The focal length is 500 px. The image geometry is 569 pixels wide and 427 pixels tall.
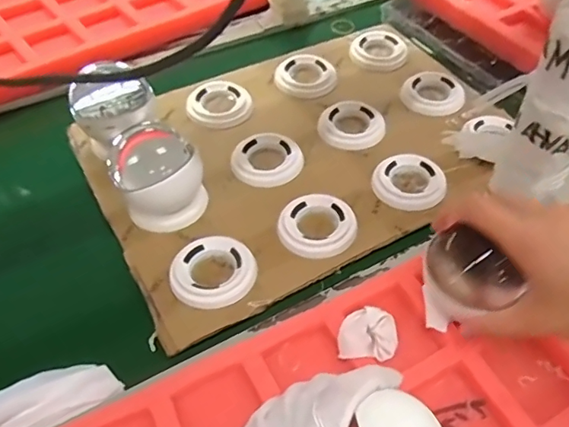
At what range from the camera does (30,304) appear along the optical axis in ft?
1.630

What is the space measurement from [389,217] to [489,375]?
0.181 m

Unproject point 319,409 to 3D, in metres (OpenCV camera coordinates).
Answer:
(0.019, 0.108, 0.260)

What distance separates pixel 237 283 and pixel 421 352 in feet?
0.529

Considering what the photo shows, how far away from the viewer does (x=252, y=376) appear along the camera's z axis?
34.5 cm

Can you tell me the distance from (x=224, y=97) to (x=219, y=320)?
0.284m

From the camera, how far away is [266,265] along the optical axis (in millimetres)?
436

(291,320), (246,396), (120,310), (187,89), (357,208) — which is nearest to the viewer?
(246,396)

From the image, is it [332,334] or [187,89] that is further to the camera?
[187,89]

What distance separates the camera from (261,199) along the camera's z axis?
48.5cm

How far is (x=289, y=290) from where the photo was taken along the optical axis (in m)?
0.423

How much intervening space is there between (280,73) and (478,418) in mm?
441

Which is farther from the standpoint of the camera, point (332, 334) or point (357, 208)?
point (357, 208)

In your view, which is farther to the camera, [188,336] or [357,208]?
[357,208]

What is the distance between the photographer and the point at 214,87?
1.967 ft

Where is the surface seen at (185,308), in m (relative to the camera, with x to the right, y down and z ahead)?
(-0.080, 0.080, 0.412)

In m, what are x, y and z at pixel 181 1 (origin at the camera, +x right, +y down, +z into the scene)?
(-0.133, -0.274, 0.719)

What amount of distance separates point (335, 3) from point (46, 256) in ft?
1.733

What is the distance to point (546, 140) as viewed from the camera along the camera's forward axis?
377mm

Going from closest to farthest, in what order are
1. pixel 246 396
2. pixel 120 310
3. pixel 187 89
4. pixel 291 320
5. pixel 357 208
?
pixel 246 396, pixel 291 320, pixel 357 208, pixel 120 310, pixel 187 89

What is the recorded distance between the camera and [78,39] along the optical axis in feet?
2.170

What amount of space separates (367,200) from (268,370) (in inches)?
7.93

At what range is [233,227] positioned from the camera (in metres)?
0.465
